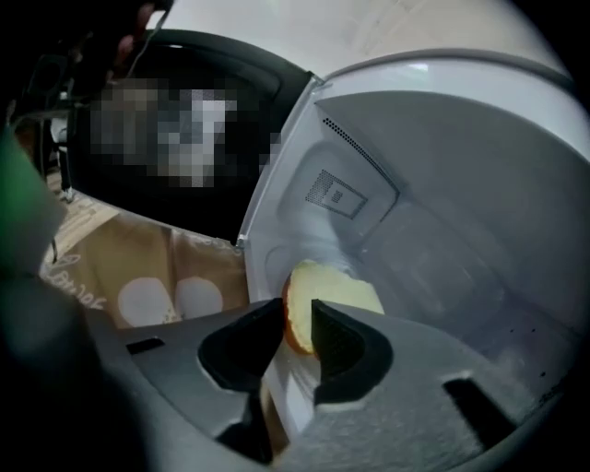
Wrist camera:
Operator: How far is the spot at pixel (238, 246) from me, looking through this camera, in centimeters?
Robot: Looks like 21.4 centimeters.
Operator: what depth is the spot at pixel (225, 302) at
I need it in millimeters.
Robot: Roughly 151 millimeters.
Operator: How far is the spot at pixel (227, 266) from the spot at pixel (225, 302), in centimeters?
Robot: Close to 5.1 centimeters.
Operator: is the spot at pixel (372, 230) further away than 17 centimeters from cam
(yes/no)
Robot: Yes.
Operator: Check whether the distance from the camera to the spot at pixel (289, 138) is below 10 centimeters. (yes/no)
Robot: No.
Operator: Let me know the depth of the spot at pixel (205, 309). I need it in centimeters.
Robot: I'd estimate 13.3 centimeters.
